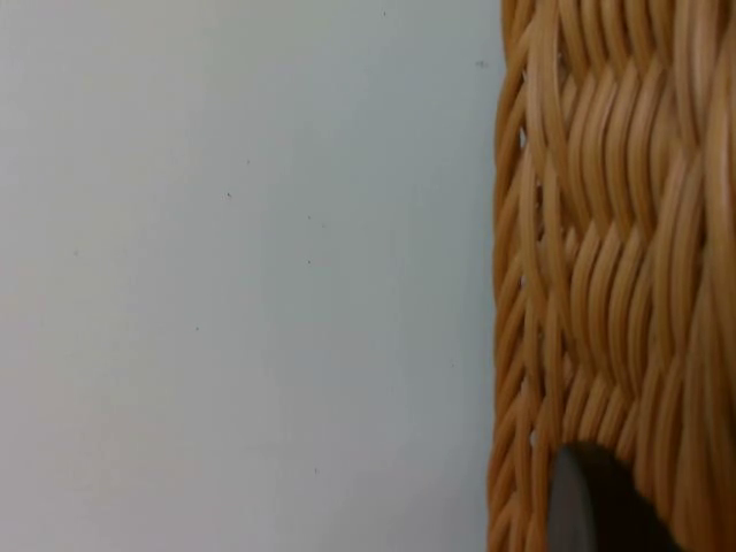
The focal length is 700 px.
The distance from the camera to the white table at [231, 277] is twenty-four centimetres.
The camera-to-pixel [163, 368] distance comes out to twenty-three centimetres.
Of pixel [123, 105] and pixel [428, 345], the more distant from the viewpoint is pixel [428, 345].
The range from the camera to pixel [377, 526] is twenty-seven centimetres.
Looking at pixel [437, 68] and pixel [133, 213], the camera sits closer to pixel [133, 213].
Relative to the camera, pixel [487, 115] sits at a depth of twenty-nine centimetres.
